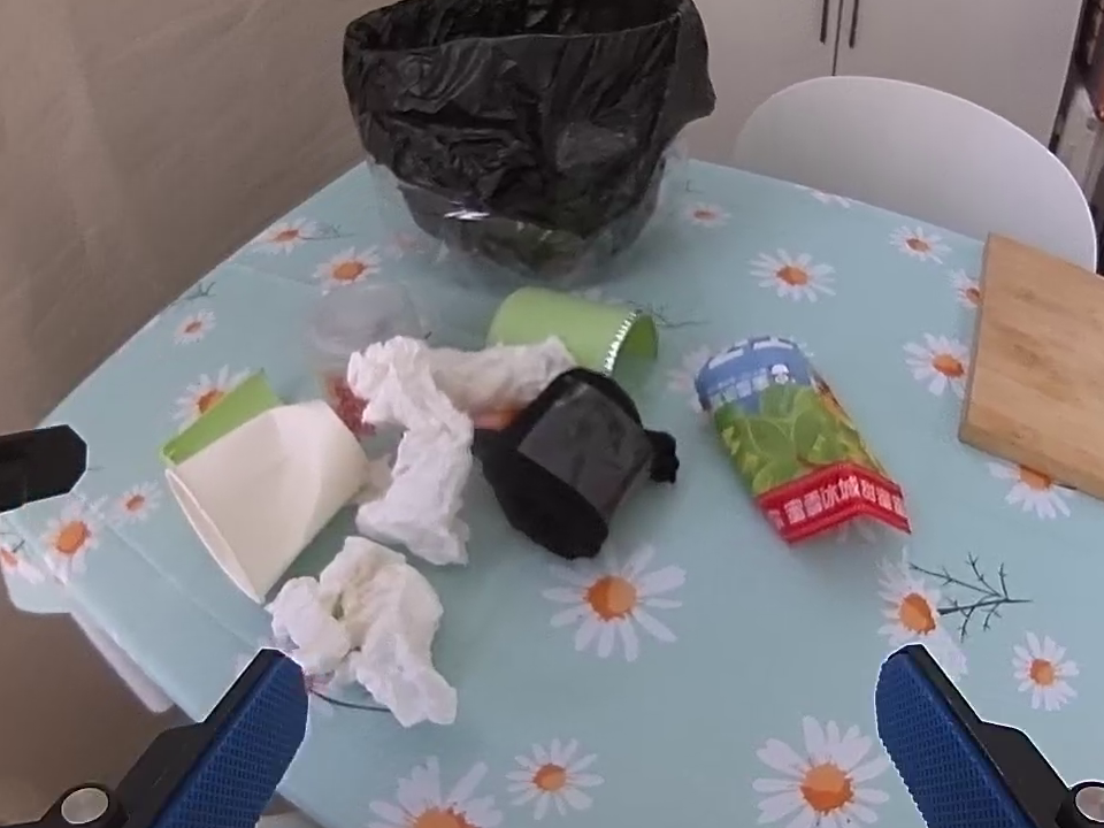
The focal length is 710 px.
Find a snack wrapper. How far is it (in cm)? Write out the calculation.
Pixel: (791, 437)
Endpoints: (749, 487), (849, 417)
Size in pixels = √((849 - 749)² + (487 - 417)²) = 122 px
Physical size ≈ 6.1 cm
Distance = focal length × physical size / size in pixels = 710 × 6.1 / 122 = 35.5 cm
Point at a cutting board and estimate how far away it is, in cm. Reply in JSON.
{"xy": [1086, 370], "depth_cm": 39.1}
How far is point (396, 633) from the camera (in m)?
0.287
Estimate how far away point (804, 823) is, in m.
0.251
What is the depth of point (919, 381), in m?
0.413
